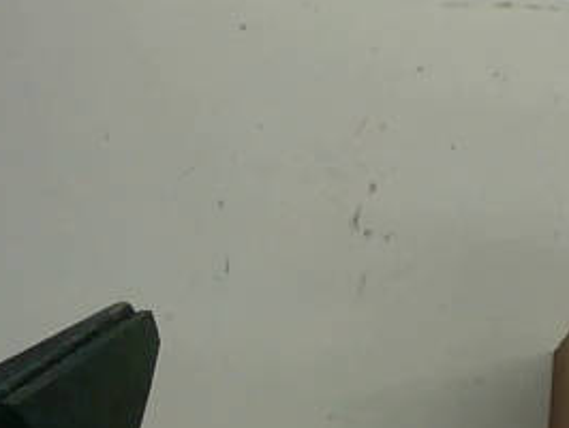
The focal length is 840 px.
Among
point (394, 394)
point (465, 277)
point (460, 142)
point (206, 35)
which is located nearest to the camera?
point (394, 394)

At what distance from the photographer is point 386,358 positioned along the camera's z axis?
53.4cm

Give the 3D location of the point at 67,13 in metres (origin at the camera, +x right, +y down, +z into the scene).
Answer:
(-0.169, -0.159, 0.701)

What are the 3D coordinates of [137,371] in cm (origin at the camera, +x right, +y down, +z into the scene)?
(-2.6, 2.8, 15.7)

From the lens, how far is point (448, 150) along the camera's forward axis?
0.614 metres

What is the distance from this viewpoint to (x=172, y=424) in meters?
0.522

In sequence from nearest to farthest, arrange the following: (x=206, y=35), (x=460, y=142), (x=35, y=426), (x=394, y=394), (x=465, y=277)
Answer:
(x=35, y=426)
(x=394, y=394)
(x=465, y=277)
(x=460, y=142)
(x=206, y=35)

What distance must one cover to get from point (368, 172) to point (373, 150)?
20 millimetres

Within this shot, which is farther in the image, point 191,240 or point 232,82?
point 232,82

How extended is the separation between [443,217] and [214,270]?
0.162 m

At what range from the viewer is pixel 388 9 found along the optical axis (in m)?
0.691

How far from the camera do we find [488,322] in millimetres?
541

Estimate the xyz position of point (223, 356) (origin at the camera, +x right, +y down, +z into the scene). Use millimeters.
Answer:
(-37, 90, 542)

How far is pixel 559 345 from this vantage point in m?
0.509

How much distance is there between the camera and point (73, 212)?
604mm

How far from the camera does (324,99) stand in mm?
644

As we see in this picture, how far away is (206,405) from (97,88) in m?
0.266

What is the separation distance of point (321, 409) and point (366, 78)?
0.268m

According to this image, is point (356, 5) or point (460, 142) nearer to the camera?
point (460, 142)

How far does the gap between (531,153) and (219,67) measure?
0.249 metres

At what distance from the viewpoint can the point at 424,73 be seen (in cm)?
65.3

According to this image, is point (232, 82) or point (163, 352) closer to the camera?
point (163, 352)

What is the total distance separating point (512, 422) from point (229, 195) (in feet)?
0.818
